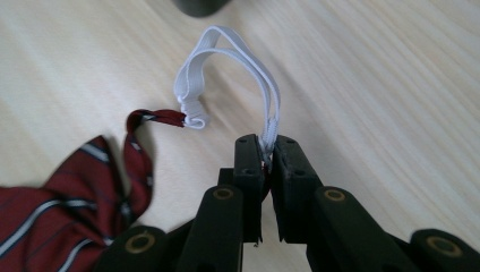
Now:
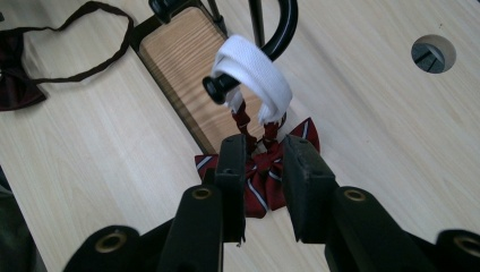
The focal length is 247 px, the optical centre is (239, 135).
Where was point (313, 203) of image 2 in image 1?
on the gripper
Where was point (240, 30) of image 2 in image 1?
out of view
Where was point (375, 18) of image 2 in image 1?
out of view
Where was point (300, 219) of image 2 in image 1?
on the gripper
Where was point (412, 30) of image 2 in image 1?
out of view
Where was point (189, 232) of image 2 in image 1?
on the gripper
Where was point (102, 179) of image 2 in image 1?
out of view
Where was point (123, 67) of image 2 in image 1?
out of view
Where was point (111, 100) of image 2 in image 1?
out of view
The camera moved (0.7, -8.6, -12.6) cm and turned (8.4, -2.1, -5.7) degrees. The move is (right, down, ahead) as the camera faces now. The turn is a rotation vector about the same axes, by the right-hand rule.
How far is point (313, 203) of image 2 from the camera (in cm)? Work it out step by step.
Match in image 1: it moves with the camera, so can't triangulate
Estimated depth ≈ 7.3 cm
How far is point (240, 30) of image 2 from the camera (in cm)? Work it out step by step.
Match in image 1: out of view, so can't triangulate
Estimated depth ≈ 31.4 cm
